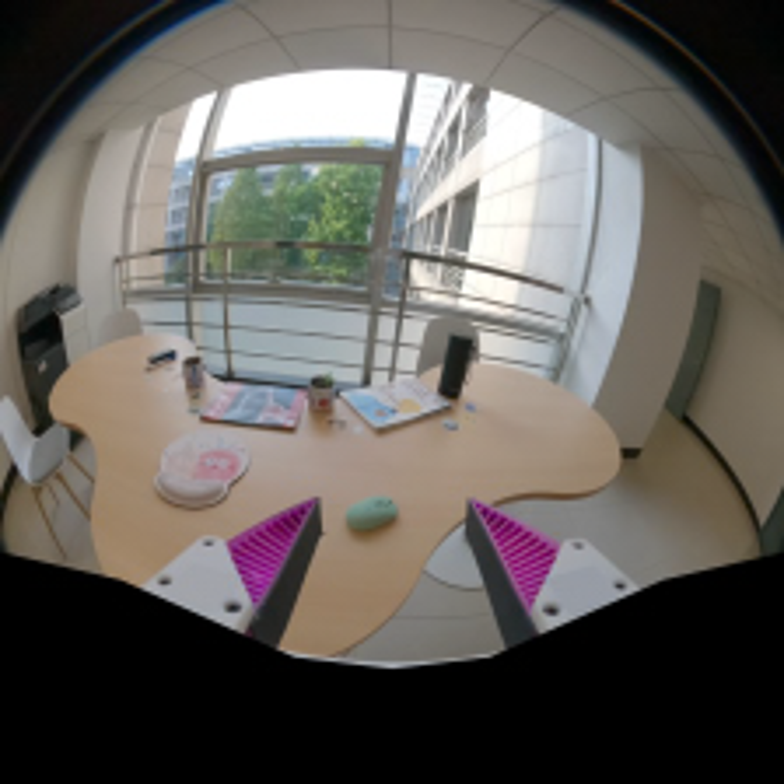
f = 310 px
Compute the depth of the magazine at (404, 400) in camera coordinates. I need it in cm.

92.3

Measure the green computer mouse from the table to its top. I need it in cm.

3.4

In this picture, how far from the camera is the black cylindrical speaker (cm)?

93.3

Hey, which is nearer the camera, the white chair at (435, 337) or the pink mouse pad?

pink mouse pad

